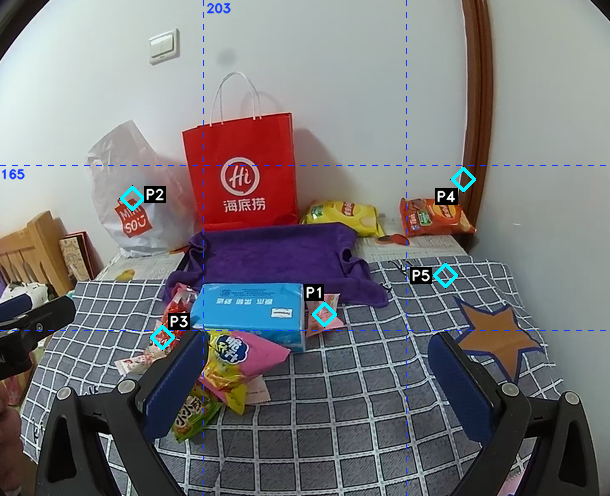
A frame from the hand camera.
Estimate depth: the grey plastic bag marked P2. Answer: As far as I can tell, the grey plastic bag marked P2 is 18.7 inches from the camera.
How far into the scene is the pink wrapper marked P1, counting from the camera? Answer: From the lens, the pink wrapper marked P1 is about 13.9 inches away.
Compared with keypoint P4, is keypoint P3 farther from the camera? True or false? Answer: False
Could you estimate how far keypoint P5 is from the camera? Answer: From where the picture was taken, keypoint P5 is about 17.3 inches away.
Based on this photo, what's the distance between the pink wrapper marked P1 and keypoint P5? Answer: The pink wrapper marked P1 and keypoint P5 are 10.2 inches apart.
